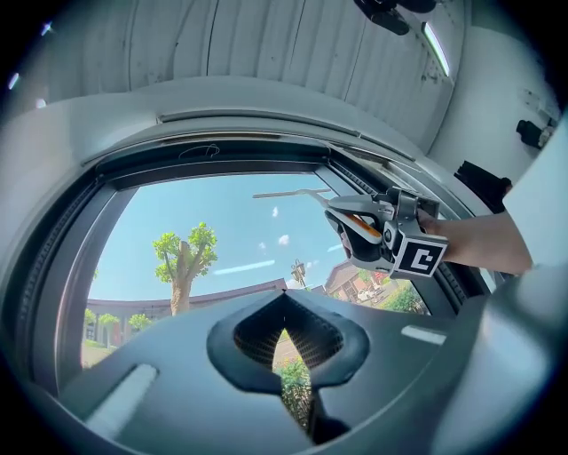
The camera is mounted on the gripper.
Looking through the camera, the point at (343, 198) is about 21 cm away.
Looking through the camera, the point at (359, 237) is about 19 cm away.
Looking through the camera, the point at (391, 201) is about 18 cm away.
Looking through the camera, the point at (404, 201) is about 15 cm away.
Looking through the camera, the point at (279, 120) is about 83 cm away.
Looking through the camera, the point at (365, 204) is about 19 cm away.
